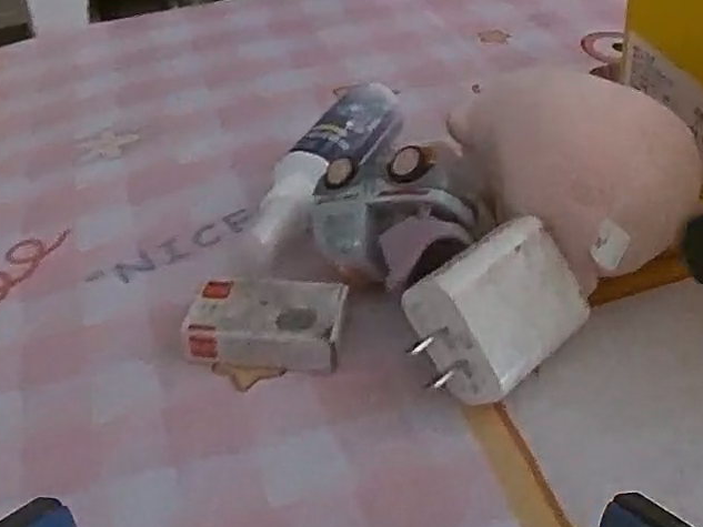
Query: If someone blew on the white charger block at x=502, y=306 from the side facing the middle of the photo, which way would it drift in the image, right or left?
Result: right
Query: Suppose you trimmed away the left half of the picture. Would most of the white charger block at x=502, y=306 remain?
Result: yes
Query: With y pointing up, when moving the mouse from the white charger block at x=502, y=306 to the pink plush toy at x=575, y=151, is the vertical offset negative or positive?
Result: positive
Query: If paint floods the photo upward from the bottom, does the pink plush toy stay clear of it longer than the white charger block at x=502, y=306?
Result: yes
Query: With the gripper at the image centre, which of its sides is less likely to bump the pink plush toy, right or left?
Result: left
